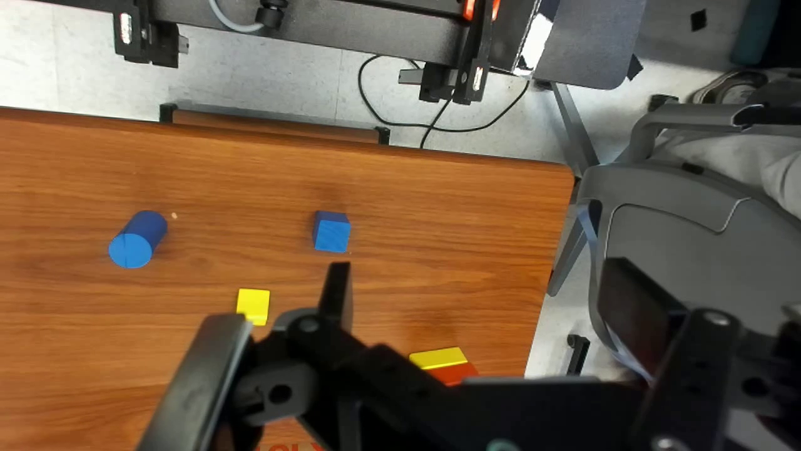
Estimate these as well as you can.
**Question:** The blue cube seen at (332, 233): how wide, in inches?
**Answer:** 1.3 in

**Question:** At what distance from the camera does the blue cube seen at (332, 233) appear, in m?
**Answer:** 0.425 m

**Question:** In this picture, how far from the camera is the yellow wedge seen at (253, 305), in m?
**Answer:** 0.456 m

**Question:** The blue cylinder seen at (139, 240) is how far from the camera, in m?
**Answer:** 0.356 m

